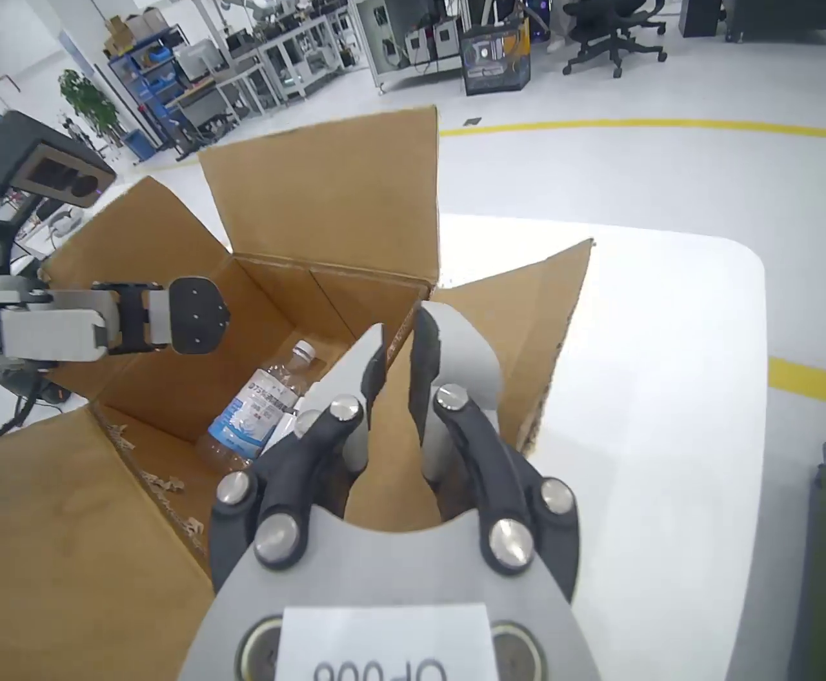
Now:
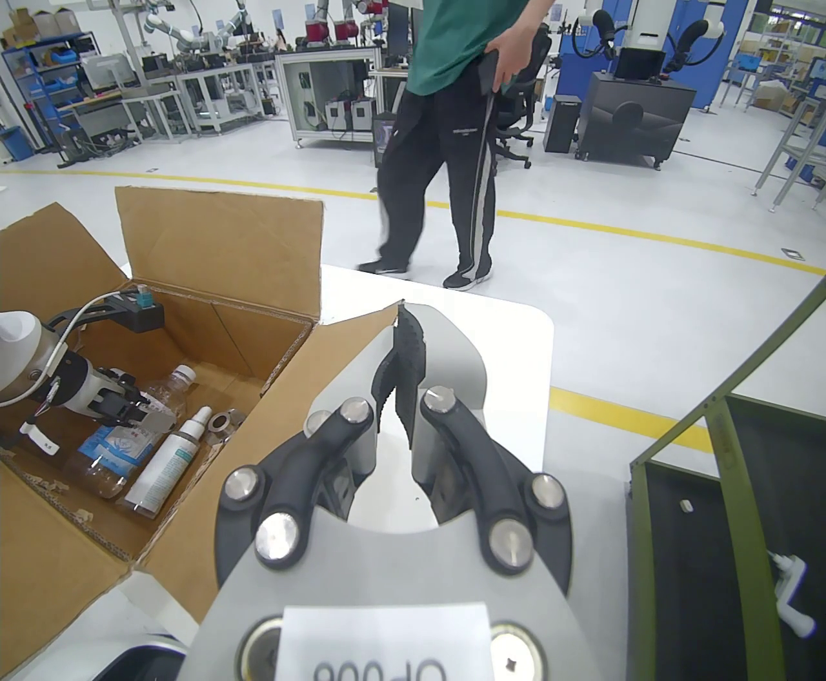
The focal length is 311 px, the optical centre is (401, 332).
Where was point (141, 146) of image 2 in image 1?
[239, 127]
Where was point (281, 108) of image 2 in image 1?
[360, 55]
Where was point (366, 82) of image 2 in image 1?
[447, 1]
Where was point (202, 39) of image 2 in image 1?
[275, 3]
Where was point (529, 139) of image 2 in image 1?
[660, 25]
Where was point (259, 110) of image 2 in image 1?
[339, 64]
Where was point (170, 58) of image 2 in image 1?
[250, 31]
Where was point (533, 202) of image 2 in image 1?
[674, 103]
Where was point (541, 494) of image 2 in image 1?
on the gripper
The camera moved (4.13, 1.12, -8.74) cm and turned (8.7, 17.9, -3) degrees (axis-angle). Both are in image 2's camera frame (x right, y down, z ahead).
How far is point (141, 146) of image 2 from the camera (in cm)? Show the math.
Match in image 1: (239, 127)
Lens distortion: too large to triangulate
Estimated depth ≈ 398.0 cm
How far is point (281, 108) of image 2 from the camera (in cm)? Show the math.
Match in image 1: (360, 55)
Lens distortion: too large to triangulate
Estimated depth ≈ 446.9 cm
